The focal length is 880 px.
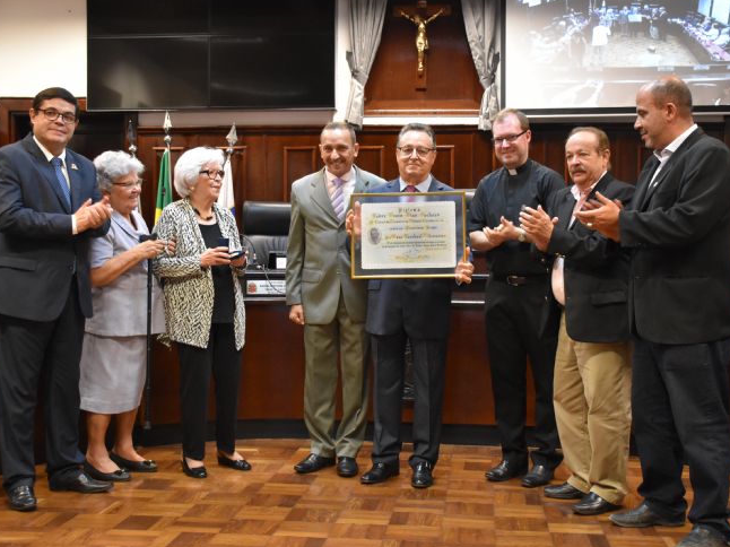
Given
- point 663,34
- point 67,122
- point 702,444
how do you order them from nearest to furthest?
point 702,444 < point 67,122 < point 663,34

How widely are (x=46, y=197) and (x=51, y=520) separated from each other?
1.20 meters

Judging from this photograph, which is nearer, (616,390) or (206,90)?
(616,390)

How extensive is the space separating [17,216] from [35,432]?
1.25m

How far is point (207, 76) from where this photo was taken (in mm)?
8405

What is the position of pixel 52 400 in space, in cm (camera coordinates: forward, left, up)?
(352, 124, -50)

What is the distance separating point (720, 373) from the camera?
2807mm

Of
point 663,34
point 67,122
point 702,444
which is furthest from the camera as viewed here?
point 663,34

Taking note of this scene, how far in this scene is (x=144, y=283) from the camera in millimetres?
3851

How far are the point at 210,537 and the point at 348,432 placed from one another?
3.67 ft

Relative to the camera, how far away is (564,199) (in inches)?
138

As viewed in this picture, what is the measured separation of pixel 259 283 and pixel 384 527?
2.08m

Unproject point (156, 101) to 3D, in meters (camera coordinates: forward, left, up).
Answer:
(8.47, 2.00, 1.66)

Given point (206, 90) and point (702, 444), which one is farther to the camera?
point (206, 90)

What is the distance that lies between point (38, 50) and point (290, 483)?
6521 millimetres

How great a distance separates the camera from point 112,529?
3.04 meters

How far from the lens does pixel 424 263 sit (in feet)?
11.8

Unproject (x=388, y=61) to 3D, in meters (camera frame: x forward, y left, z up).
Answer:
(8.48, -0.22, 2.05)

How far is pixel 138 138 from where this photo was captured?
8.65m

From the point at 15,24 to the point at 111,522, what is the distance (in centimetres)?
699

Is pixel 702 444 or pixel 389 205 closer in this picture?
pixel 702 444

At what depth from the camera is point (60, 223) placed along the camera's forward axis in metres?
3.29

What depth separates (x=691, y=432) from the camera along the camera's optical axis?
2.79m
